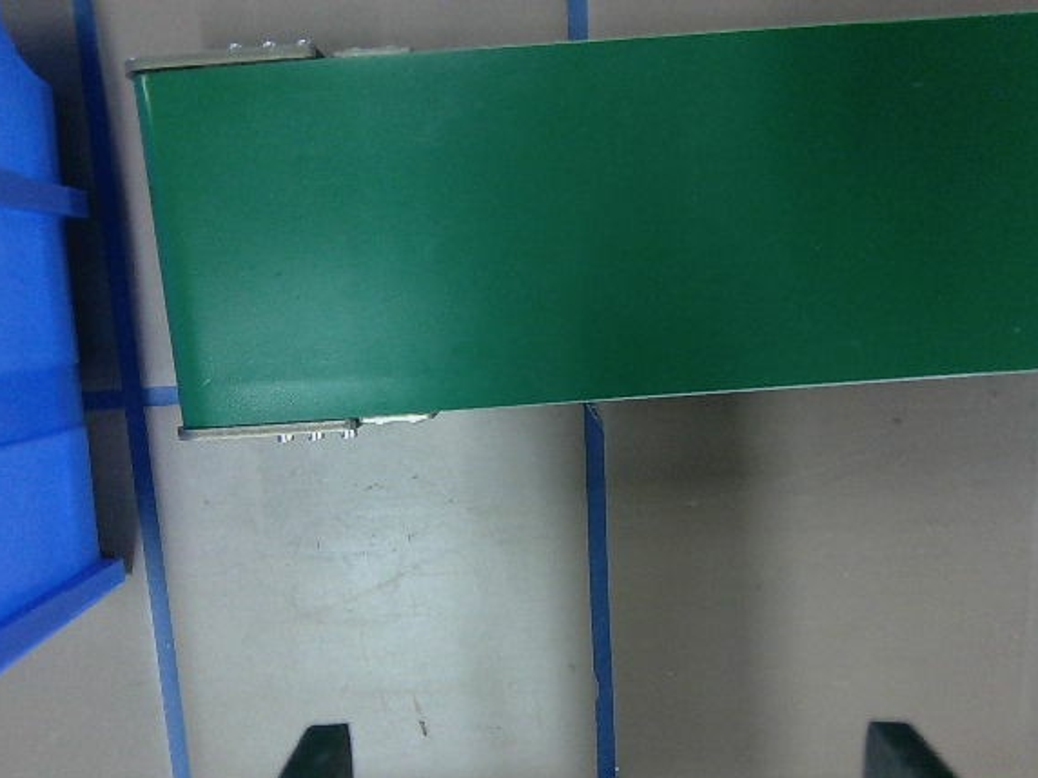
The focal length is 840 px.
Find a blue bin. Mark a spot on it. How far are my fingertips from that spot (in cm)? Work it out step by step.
Where the fingertips would meet: at (616, 739), depth ≈ 16.0 cm
Blue bin: at (35, 572), depth ≈ 38.2 cm
Forward = object depth - fingertip depth = 38.2 - 16.0 = 22.2 cm
Right of the fingertips ≈ -24.8 cm
Down from the fingertips ≈ 0.5 cm
Straight-line distance = √(forward² + right² + down²) = √(22.2² + (-24.8)² + 0.5²) = 33.3 cm
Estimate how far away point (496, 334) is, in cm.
36.3
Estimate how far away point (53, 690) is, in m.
0.460
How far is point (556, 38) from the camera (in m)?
0.407
